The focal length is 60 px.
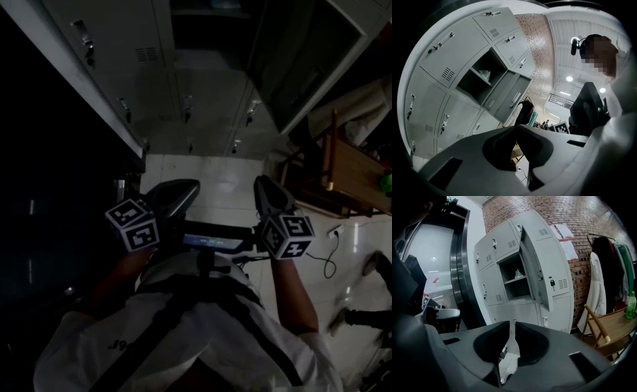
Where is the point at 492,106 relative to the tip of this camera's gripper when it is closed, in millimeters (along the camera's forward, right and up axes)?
(329, -183, -18)

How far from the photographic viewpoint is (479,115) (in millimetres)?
465

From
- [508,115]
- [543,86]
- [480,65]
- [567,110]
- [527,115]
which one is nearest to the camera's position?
[508,115]

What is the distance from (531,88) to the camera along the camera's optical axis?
6.084 ft

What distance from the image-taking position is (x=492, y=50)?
36.7 centimetres

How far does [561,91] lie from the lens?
4527 mm

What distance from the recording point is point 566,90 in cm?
405.6

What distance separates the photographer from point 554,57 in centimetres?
277.2

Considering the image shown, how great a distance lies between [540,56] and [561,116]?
14.558 feet

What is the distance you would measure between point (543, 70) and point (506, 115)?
2.45 metres

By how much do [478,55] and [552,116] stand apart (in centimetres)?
598.8

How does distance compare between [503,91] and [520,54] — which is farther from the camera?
[520,54]

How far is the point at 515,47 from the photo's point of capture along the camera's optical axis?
0.48 meters

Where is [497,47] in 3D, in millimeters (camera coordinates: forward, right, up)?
(372, -139, 411)

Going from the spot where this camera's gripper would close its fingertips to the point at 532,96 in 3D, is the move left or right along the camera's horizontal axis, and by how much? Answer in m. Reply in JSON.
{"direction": "right", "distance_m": 0.657}

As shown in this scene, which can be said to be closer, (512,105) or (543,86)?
(512,105)

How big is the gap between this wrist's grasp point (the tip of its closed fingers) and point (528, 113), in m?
1.19

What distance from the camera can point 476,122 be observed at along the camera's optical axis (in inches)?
18.02

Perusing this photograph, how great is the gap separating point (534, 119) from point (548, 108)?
10.694 feet

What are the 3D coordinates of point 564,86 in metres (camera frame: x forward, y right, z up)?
(4.062, 4.281, 0.952)

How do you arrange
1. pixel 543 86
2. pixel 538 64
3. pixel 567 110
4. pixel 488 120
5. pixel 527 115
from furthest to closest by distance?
pixel 567 110, pixel 543 86, pixel 538 64, pixel 527 115, pixel 488 120

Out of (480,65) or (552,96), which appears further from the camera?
(552,96)

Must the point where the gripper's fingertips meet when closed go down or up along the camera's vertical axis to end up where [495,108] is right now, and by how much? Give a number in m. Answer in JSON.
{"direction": "down", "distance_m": 0.028}

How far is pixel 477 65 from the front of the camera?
0.60 metres

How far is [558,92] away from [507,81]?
5.96 m

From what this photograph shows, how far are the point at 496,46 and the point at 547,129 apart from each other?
64.4 centimetres

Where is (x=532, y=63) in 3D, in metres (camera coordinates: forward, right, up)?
(0.777, 0.267, 0.512)
